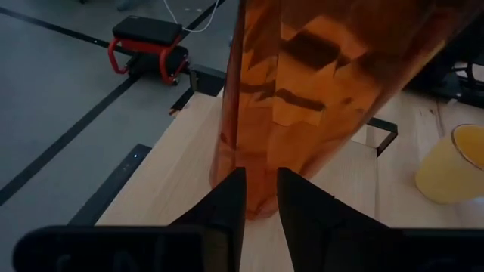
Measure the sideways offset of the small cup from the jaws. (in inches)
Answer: 10.5 inches right
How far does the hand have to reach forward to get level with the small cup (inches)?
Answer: 7.7 inches
